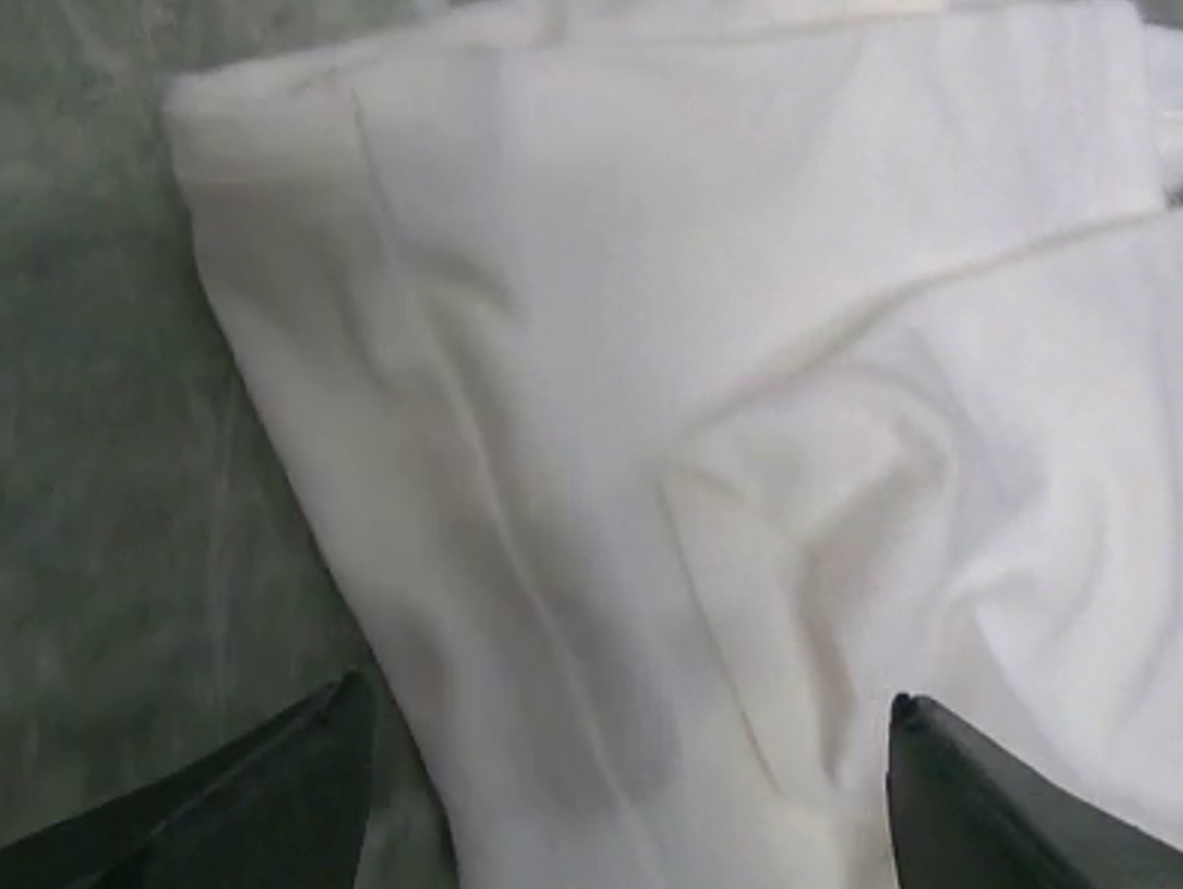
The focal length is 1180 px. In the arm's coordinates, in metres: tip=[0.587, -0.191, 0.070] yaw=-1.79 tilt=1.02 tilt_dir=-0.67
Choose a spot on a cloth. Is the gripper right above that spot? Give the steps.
Cloth: at (743, 349)
Going straight down, the gripper lands at: (479, 684)
Gap right in the image ≈ 0.049 m
Gap up in the image ≈ 0.057 m
Image right, in the arm's axes = (cos(yaw), sin(yaw)) = (cos(-1.79), sin(-1.79)) = (-0.217, -0.976)
Image up, in the arm's axes = (-sin(yaw), cos(yaw)) = (0.976, -0.217)
Move = gap right * image right + gap up * image up = 0.049 * (-0.217, -0.976) + 0.057 * (0.976, -0.217) = (0.045, -0.060) m
New position = tip + move = (0.587, -0.191) + (0.045, -0.060) = (0.632, -0.251) m
Distance to move = sqrt(0.045^2 + (-0.060)^2) = 0.075 m
Lined up (within 0.02 m)? 0.075 >= 0.02, so no
